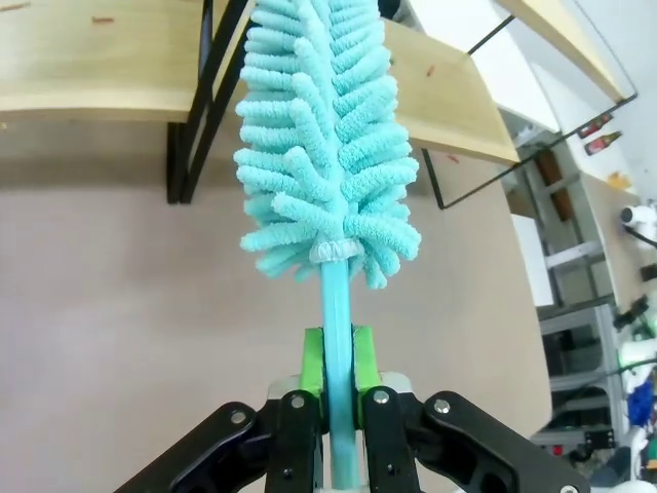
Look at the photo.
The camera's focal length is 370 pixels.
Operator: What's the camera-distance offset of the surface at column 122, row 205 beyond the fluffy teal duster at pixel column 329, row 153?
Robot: ~22.9 centimetres
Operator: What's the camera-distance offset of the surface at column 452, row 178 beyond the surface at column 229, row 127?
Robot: ~18.1 centimetres
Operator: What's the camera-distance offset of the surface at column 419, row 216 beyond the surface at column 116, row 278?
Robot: ~22.5 centimetres
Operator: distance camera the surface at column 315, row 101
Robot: ~11.9 centimetres
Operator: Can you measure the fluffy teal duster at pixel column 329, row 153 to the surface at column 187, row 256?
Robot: ~29.4 centimetres
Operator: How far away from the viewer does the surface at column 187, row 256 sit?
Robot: ~37.3 centimetres
